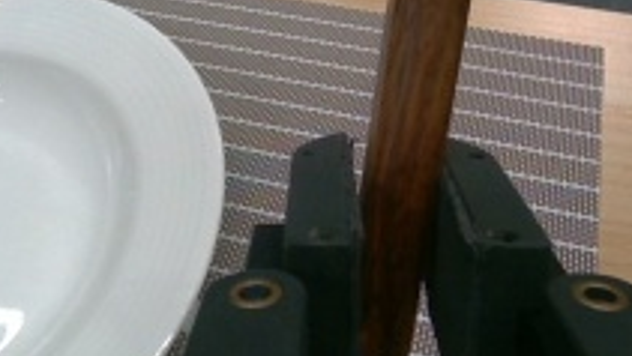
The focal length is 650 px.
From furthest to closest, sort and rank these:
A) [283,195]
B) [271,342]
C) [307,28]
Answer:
[307,28], [283,195], [271,342]

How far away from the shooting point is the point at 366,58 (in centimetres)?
27.7

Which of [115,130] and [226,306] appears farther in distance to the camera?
[115,130]

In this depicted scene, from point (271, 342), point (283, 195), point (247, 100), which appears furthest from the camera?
point (247, 100)

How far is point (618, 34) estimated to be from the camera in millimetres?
280

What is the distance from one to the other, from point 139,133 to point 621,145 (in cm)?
17.8

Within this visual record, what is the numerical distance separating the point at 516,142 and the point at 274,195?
9.5 centimetres

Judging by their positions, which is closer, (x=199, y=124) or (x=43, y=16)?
(x=199, y=124)

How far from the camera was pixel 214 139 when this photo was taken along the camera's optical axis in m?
0.211

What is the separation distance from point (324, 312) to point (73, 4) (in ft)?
0.723

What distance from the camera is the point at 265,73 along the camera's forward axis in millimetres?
275

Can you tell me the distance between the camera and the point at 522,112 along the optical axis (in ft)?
0.839

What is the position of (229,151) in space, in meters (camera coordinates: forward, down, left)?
(0.253, -0.011, 0.033)

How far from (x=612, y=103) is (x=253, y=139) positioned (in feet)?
0.472

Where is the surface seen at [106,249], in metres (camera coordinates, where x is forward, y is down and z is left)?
(0.213, 0.023, 0.068)

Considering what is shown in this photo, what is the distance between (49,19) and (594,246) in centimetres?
21.9

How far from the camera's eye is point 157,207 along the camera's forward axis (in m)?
0.205

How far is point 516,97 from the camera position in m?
0.260

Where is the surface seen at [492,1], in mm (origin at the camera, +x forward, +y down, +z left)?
(295, -82, -82)

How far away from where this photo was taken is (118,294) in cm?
19.1

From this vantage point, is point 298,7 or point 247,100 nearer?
point 247,100

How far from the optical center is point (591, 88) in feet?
0.858
